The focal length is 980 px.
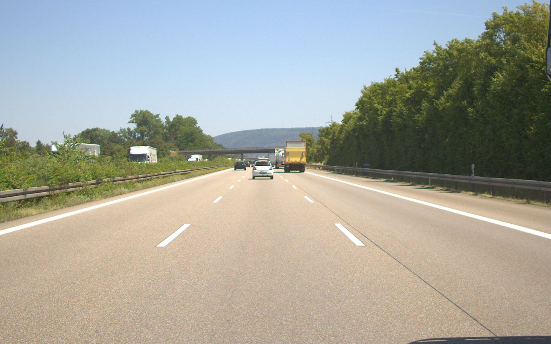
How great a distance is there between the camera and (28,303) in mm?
10285

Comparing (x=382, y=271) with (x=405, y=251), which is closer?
(x=382, y=271)

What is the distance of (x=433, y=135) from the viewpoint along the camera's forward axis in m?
74.7

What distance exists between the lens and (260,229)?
21003 millimetres

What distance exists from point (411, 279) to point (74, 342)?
5.51 meters

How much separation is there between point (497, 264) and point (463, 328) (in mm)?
5530

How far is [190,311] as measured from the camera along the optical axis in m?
9.82

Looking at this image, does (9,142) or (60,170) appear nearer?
(9,142)

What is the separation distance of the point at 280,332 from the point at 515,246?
363 inches

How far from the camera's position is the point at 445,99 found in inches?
2550

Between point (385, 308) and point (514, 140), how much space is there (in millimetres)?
40130

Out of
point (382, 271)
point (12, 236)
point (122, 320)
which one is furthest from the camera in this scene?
point (12, 236)

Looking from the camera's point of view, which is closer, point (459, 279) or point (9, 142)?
point (459, 279)

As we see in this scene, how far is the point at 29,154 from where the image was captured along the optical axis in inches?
1337

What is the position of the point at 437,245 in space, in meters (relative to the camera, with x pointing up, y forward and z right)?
(-1.35, 17.43, 2.91)

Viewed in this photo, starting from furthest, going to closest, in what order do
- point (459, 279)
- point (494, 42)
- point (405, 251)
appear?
point (494, 42), point (405, 251), point (459, 279)

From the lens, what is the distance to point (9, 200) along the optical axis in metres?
25.8

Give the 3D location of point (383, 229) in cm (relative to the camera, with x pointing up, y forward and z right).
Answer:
(-130, 2102, 235)

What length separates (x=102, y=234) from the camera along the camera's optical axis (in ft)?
64.5

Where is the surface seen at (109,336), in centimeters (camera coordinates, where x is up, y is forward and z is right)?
(-143, 843, -141)

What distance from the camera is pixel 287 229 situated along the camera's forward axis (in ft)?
68.7

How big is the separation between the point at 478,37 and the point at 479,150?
6.59 metres

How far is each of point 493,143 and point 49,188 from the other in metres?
30.8
